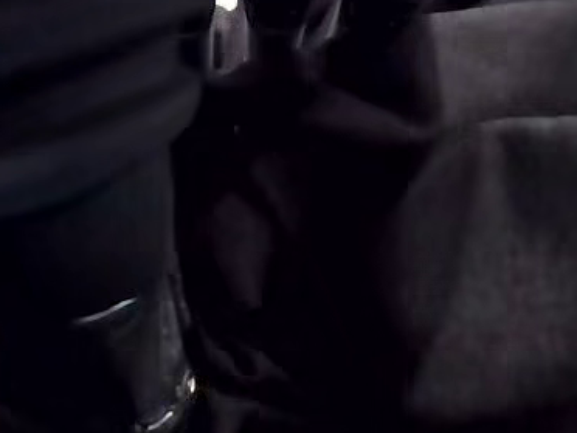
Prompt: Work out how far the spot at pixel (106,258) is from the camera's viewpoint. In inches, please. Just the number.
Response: 2.7

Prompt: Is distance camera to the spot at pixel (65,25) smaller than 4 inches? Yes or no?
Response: Yes

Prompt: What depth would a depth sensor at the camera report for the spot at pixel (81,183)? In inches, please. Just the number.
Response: 2.4

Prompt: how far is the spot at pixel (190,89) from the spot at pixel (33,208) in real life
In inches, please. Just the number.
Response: 1.1

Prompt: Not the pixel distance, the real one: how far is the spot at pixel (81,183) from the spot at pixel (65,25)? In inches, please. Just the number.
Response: 0.8

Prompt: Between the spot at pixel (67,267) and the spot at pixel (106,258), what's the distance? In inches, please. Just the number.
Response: 0.2

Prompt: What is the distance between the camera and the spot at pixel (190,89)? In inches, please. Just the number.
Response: 2.7

